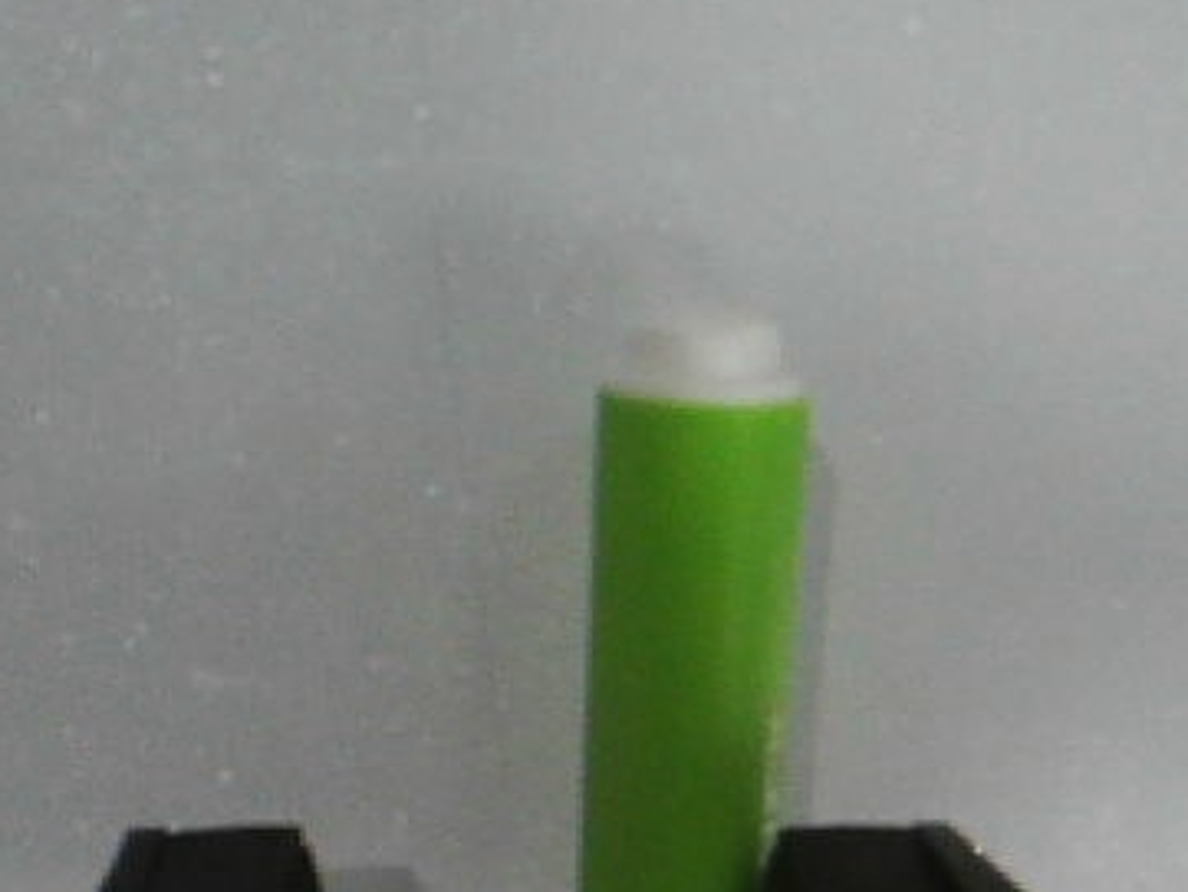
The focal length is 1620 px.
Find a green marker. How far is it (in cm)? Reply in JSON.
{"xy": [699, 455], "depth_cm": 10.8}
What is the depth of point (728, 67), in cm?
12.8
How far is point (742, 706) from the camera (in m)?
0.112
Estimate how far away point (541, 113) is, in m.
0.128
